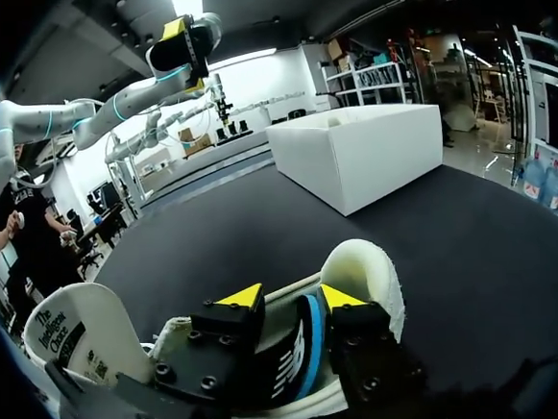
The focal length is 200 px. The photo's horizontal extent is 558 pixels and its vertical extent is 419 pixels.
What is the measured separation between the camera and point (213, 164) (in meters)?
1.216

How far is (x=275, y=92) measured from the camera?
3.912 metres

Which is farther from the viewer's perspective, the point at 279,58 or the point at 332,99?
the point at 279,58

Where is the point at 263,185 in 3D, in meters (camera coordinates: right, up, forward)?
(-0.043, 0.065, 0.556)

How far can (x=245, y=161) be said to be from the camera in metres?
1.043

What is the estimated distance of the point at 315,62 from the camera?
12.496ft

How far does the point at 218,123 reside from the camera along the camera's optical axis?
3693 millimetres

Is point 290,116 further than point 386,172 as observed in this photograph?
Yes

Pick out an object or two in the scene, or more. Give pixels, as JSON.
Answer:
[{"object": "insole", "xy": [302, 351]}]

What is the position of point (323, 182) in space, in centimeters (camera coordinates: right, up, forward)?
(7.5, 4.7, 33.8)

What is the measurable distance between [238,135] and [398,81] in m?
2.829

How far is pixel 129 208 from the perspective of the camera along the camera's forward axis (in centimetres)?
169.7

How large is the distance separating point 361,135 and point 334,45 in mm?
4747

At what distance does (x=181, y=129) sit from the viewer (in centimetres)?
351.2

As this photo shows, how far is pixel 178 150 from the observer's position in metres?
3.756

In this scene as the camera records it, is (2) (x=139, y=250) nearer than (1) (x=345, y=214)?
No

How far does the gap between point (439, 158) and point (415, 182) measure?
114 millimetres

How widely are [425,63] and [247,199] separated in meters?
3.649
